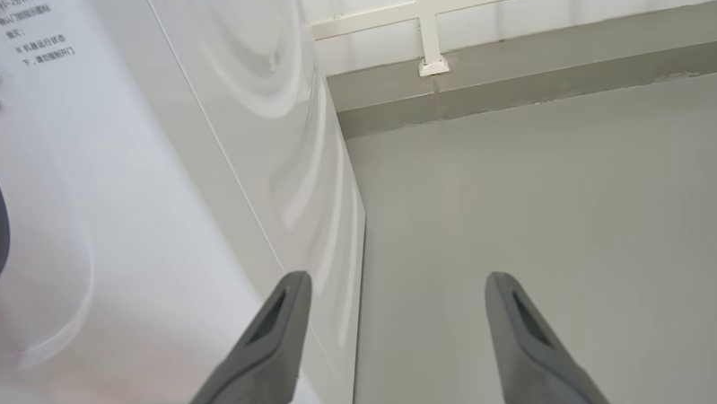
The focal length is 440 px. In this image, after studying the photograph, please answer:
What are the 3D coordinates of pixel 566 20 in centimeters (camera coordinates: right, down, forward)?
(58.8, -51.2, 127.9)

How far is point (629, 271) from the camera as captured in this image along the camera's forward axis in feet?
2.015

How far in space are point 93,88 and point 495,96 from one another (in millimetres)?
1001

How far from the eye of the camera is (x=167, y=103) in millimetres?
278

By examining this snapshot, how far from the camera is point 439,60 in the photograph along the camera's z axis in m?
1.205

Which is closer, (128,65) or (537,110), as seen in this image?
(128,65)

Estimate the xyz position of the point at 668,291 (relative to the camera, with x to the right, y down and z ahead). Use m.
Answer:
(0.420, 0.120, 0.568)

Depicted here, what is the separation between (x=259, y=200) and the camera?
0.379 meters

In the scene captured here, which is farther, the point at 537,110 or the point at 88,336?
the point at 537,110

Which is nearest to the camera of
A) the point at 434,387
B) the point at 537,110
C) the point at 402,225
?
the point at 434,387

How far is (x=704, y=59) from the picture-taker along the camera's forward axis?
1.010 meters

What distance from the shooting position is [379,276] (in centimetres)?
73.8

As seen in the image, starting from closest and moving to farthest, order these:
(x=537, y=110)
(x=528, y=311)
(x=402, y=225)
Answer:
(x=528, y=311) → (x=402, y=225) → (x=537, y=110)

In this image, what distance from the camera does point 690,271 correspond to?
58.6 cm

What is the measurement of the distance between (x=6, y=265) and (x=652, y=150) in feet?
3.231

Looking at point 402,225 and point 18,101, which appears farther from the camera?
point 402,225

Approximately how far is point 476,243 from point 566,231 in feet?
0.487

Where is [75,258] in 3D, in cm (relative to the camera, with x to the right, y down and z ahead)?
(-21.1, 4.3, 34.1)

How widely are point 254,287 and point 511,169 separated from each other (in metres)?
0.704

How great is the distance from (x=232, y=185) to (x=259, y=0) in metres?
0.240

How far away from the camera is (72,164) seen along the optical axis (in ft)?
0.921

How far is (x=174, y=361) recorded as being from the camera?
0.393 meters

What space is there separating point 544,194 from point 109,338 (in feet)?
2.356
